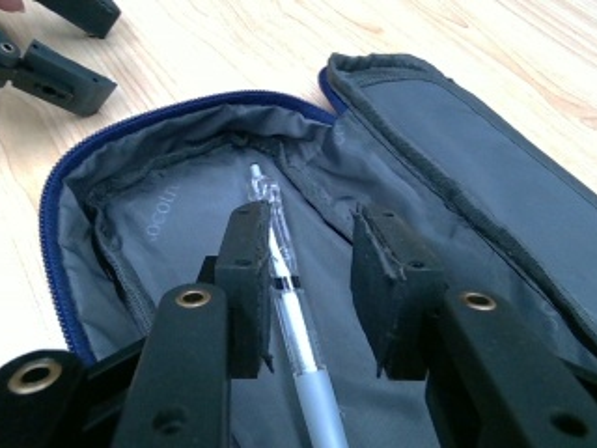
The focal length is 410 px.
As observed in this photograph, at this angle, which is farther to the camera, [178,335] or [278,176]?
[278,176]

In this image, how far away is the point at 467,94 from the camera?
230 millimetres

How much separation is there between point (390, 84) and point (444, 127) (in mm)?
35

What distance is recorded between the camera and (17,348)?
0.14 metres

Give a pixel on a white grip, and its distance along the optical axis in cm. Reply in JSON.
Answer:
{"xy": [319, 406], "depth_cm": 12.3}

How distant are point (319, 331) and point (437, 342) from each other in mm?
88

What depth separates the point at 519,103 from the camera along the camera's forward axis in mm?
251

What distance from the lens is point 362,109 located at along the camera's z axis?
179 mm

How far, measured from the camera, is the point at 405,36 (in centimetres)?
27.2

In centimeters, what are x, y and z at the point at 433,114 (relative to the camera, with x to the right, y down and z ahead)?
(6.7, -5.4, 20.3)

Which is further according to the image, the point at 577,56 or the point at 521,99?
the point at 577,56

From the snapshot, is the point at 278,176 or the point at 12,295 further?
the point at 278,176

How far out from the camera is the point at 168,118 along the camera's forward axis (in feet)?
0.49

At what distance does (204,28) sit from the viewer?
0.823 ft

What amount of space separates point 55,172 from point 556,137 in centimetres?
25.5

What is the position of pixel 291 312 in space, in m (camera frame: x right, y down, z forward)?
(-0.003, 0.033, 0.150)

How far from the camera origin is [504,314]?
68mm
